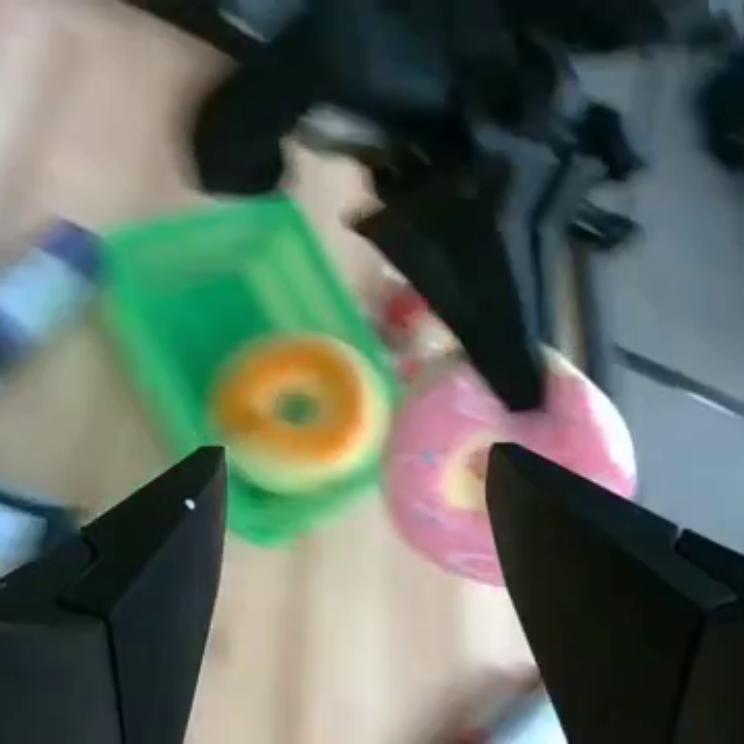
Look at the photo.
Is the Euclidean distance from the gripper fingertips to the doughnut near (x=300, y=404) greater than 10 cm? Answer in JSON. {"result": true}
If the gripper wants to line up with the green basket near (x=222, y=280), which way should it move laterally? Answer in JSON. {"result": "left"}
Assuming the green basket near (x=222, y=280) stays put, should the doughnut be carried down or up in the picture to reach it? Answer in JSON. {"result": "up"}
